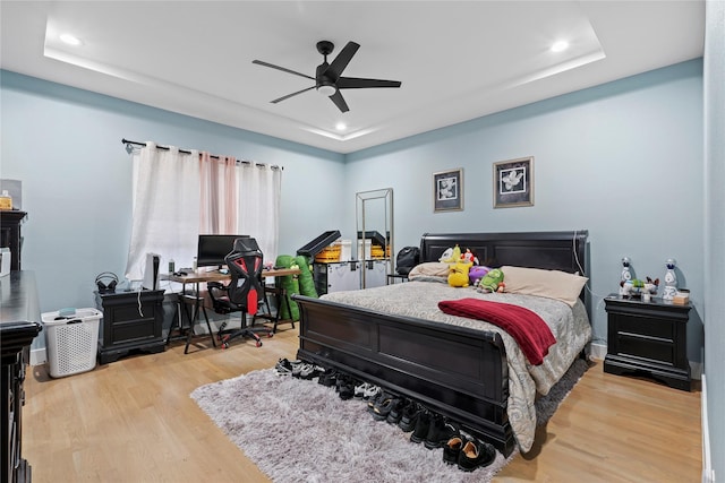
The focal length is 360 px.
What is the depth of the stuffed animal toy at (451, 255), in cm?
425.0
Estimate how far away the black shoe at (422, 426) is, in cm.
212.9
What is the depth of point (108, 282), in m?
3.74
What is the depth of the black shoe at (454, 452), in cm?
192.9
